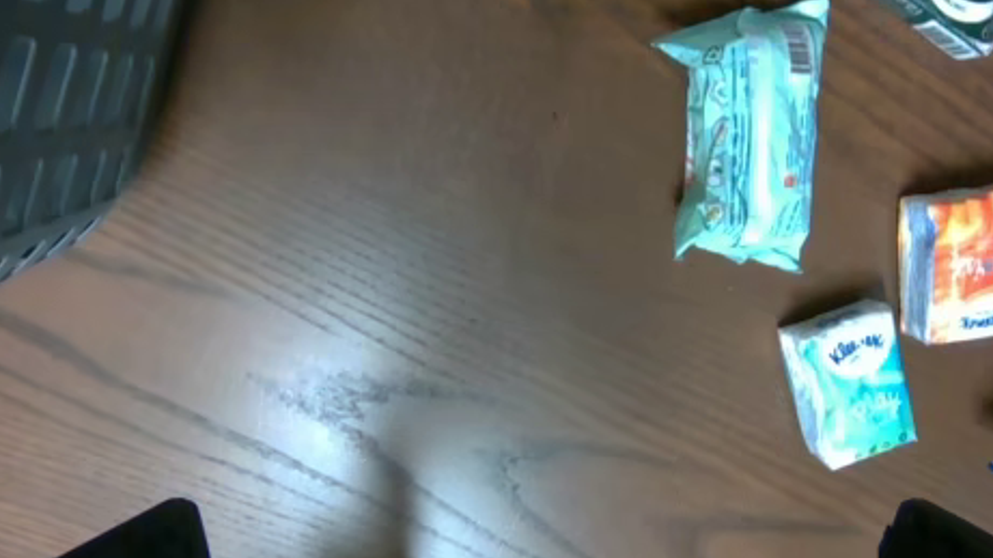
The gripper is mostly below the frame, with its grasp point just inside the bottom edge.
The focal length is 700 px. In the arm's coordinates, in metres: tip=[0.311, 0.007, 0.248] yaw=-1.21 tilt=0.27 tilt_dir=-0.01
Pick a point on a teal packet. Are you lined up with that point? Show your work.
Teal packet: at (746, 54)
Spot straight below the gripper: (486, 258)
Error right in the image ≈ 0.111 m
Error up in the image ≈ 0.094 m
Image right, in the arm's axes = (cos(yaw), sin(yaw)) = (cos(-1.21), sin(-1.21)) = (0.353, -0.936)
Image up, in the arm's axes = (-sin(yaw), cos(yaw)) = (0.936, 0.353)
Move = error right × image right + error up × image up = 0.111 × (0.353, -0.936) + 0.094 × (0.936, 0.353) = (0.127, -0.071) m
New position = tip + move = (0.311, 0.007) + (0.127, -0.071) = (0.438, -0.064) m
Distance to move = √(0.127² + (-0.071)²) = 0.145 m
Lined up (within 0.02 m)? 0.145 ≥ 0.02, so no
